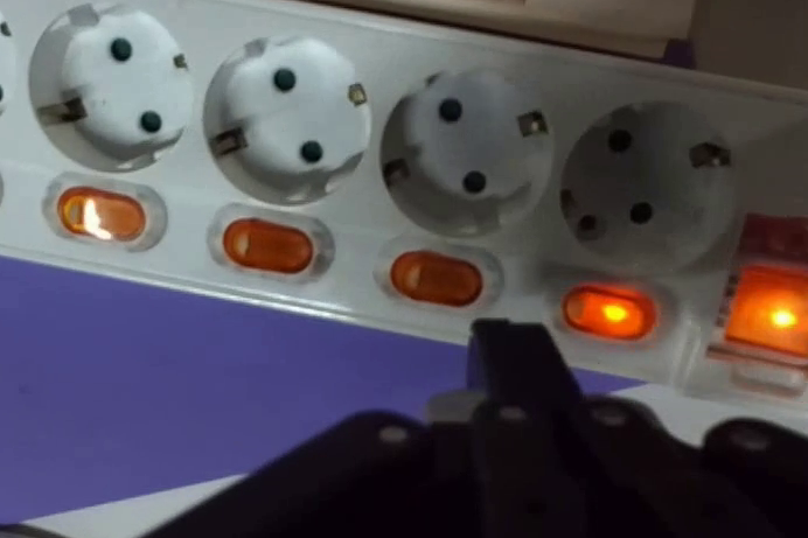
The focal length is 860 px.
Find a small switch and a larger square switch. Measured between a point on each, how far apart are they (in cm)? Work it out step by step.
Small switch: at (606, 313), depth ≈ 21.2 cm
Larger square switch: at (782, 313), depth ≈ 20.9 cm
Offset in the image plane ≈ 4.2 cm
Depth offset = 21.2 − 20.9 = 0.3 cm
Straight-line distance = √(offset in the image plane² + depth offset²) = √(4.2² + 0.3²) = 4.2 cm
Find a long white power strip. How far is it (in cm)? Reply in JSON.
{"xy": [308, 11], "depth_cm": 19.9}
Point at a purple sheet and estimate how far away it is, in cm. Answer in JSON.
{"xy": [98, 372], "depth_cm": 26.9}
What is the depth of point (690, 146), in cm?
21.2
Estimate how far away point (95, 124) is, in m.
0.23
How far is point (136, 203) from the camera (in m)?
0.21
